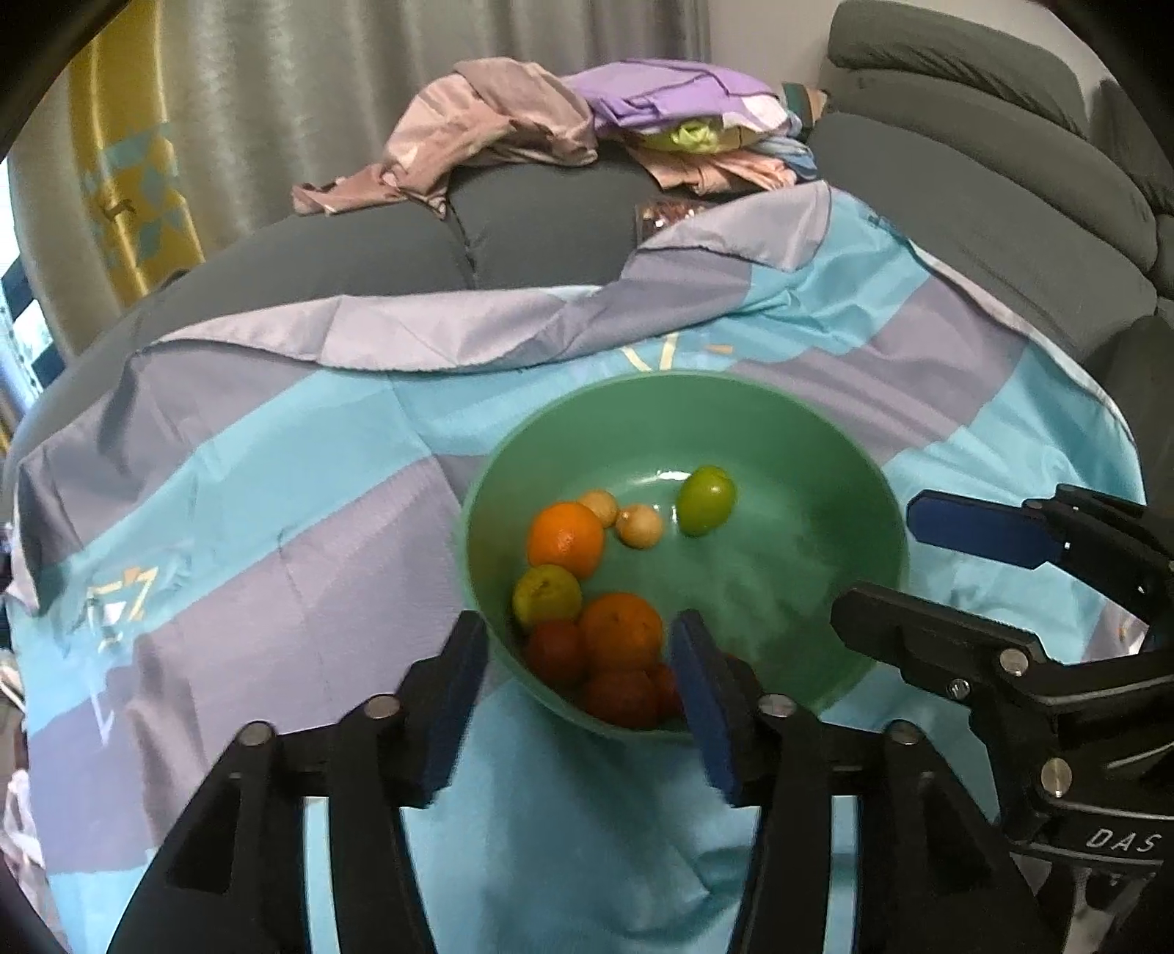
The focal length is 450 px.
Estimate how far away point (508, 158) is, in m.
0.43
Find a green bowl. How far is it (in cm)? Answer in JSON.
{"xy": [866, 470], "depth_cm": 19.6}
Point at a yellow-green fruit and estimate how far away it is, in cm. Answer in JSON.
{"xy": [547, 596], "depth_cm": 20.3}
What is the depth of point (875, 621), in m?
0.09
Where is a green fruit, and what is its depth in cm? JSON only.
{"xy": [704, 499], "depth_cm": 25.1}
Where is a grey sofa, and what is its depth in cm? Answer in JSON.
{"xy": [381, 242], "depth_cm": 40.3}
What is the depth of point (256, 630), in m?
0.23
